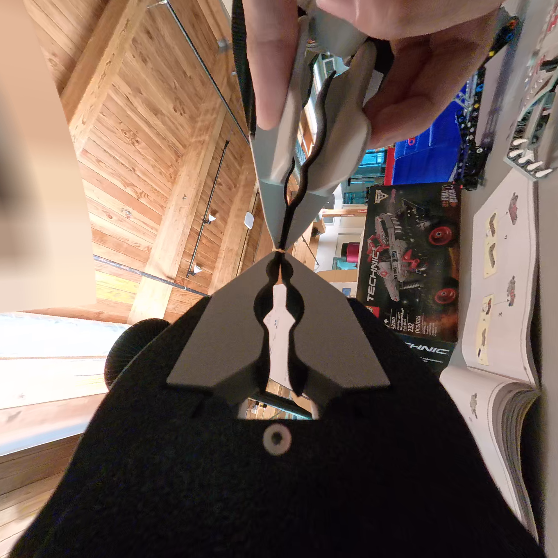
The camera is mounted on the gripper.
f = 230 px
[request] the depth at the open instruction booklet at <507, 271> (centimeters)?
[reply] 21.2
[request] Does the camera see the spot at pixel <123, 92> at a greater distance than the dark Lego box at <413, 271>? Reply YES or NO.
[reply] YES
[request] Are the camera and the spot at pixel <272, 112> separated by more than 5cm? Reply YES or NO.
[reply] YES
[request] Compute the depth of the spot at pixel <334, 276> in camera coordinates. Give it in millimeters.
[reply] 590
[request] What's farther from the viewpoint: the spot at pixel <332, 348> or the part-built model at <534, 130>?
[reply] part-built model at <534, 130>
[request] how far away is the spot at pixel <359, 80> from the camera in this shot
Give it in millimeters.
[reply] 105
